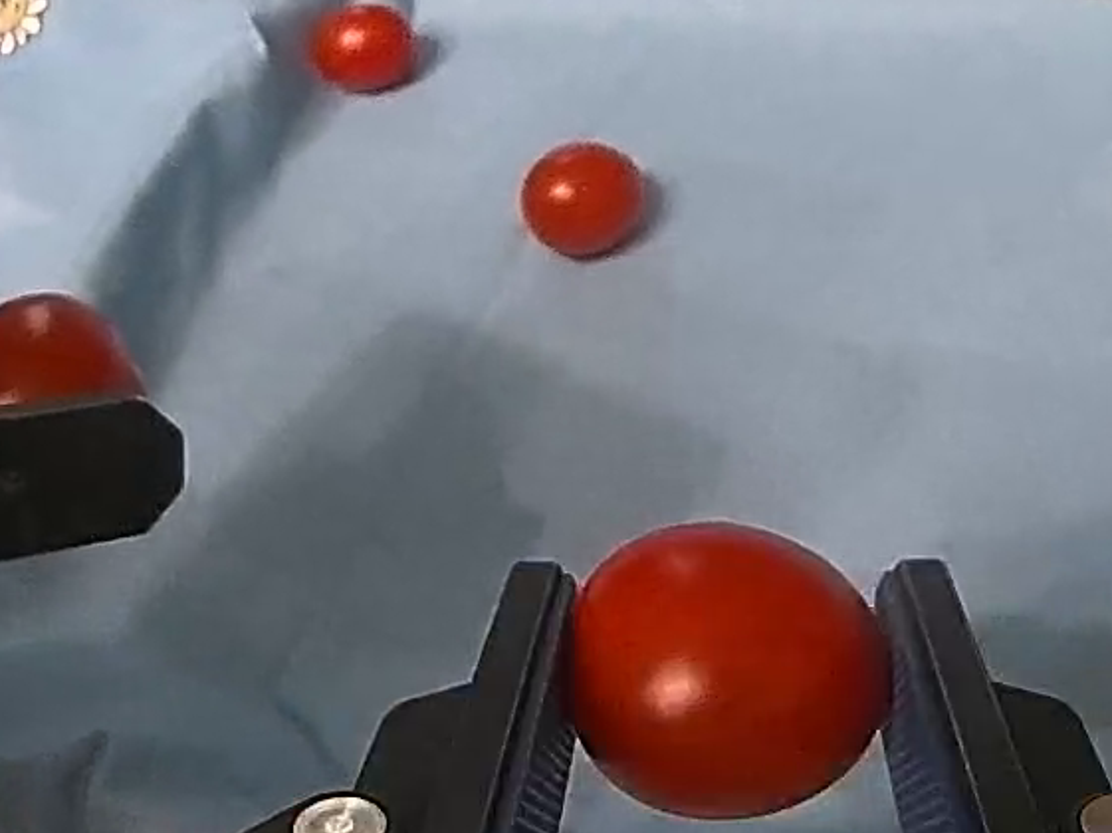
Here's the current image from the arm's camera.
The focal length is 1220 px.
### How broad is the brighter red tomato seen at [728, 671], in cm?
About 2.9 centimeters.

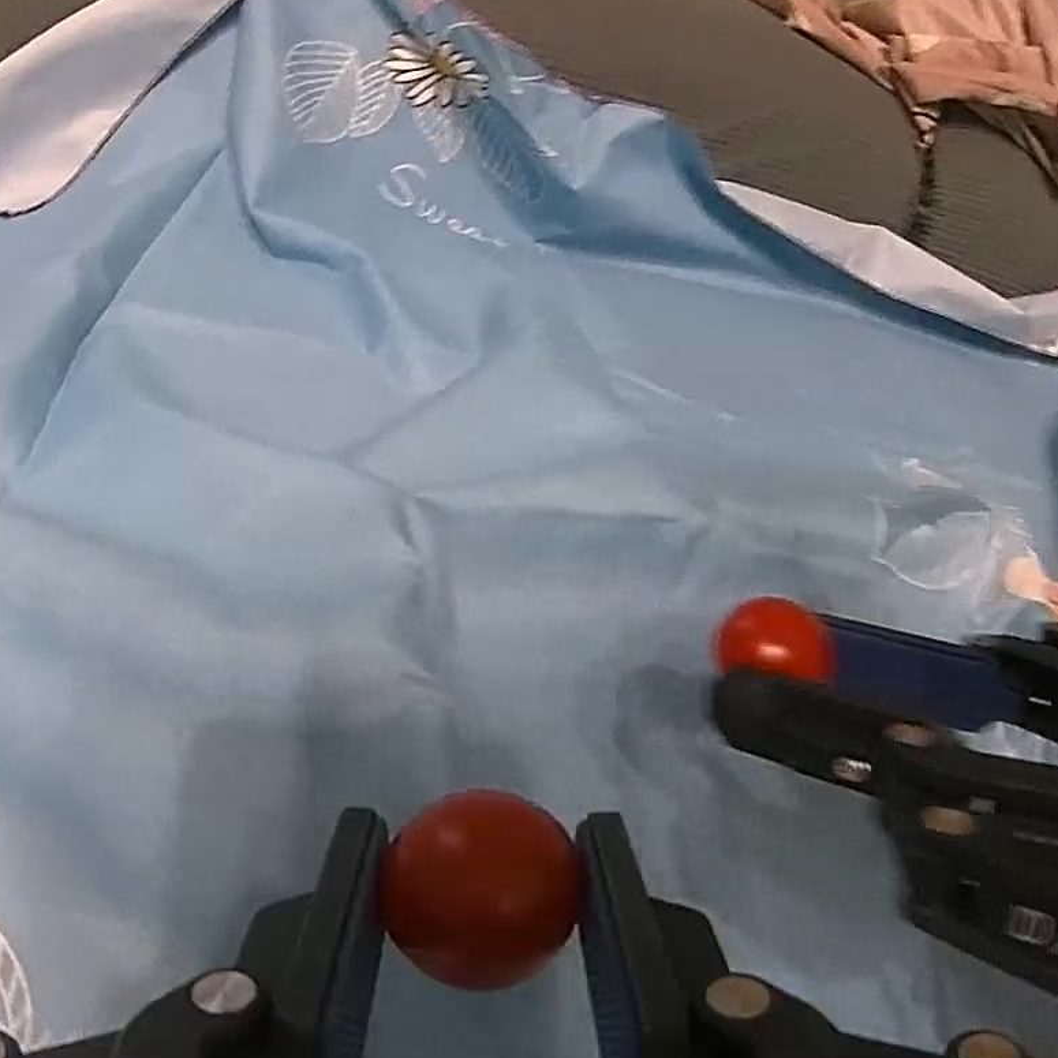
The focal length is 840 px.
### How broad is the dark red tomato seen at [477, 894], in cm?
About 2.7 centimeters.

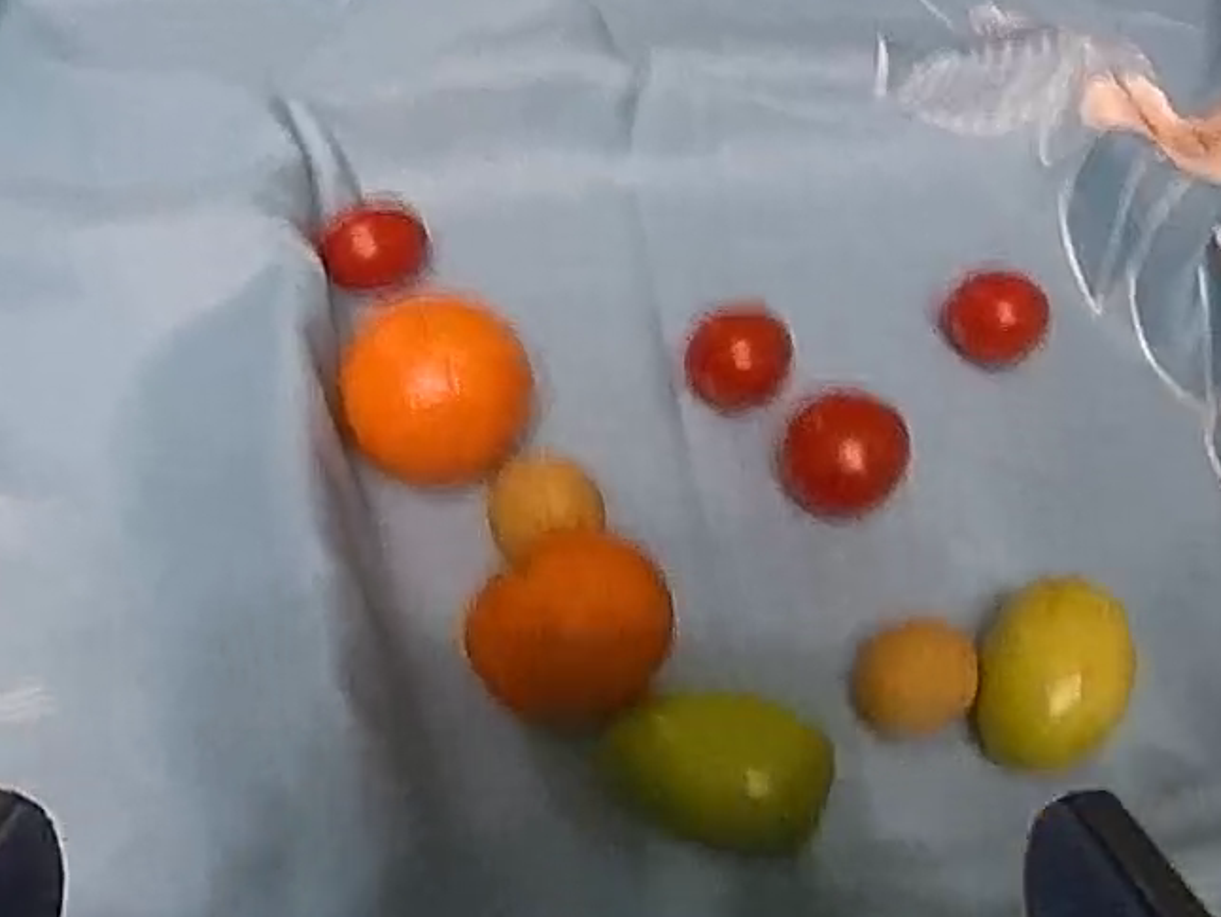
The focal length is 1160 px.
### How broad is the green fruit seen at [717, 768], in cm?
About 2.9 centimeters.

